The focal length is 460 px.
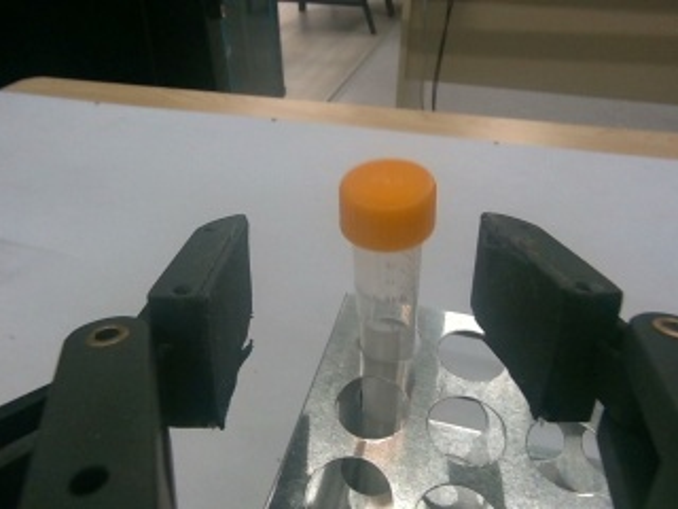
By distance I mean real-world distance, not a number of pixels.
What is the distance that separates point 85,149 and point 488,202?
0.34 metres

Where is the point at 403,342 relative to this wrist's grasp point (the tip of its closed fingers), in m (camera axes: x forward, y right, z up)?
(0.011, 0.011, -0.017)

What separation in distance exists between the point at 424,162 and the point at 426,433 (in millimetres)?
283

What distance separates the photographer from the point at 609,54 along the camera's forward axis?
50.92 inches

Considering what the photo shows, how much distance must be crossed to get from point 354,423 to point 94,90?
1.957 ft

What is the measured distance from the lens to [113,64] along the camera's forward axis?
1277mm

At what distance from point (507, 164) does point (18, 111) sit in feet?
1.57

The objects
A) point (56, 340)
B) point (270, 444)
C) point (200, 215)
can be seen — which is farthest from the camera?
point (200, 215)

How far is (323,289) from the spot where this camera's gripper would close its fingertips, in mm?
146

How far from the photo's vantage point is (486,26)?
53.38 inches

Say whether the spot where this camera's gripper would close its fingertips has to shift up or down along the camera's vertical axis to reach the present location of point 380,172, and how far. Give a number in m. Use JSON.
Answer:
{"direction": "up", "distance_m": 0.024}

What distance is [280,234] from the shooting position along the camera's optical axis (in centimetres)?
29.7

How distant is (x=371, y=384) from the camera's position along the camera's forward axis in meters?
0.12

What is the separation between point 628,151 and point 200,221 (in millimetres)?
374

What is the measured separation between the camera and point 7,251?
0.937 feet

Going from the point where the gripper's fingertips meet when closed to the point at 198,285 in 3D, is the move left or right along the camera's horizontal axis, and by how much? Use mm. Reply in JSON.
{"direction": "left", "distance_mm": 30}

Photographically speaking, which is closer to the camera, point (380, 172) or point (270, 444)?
point (380, 172)

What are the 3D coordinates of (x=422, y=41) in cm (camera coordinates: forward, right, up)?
(144.0, 26.1, 66.6)

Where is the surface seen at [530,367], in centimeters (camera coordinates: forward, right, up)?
(8.4, 3.5, -2.1)

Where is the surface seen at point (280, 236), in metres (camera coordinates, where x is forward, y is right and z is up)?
(0.294, -0.037, 0.011)

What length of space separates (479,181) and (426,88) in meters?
1.29

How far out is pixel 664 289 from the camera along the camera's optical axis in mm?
254

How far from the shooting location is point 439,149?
1.254ft

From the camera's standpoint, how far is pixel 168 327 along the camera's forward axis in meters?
0.07

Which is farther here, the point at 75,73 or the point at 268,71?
the point at 268,71

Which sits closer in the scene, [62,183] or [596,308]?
[596,308]

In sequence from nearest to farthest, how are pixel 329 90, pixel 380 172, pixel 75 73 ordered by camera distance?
pixel 380 172, pixel 75 73, pixel 329 90
